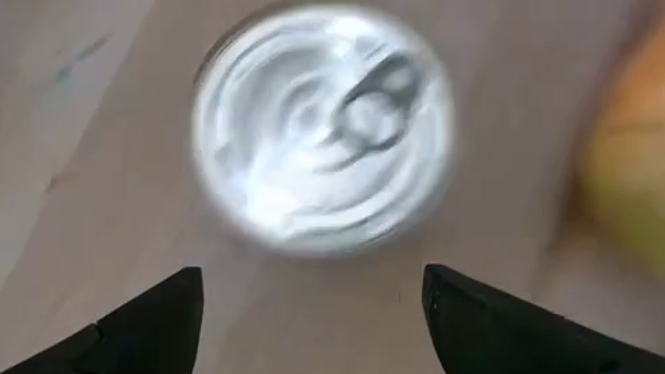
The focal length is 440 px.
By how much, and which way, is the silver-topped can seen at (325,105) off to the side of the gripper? right: 0.7 cm
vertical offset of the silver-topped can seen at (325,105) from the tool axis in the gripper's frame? up: 3.6 cm
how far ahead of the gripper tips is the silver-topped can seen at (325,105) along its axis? approximately 5.0 cm
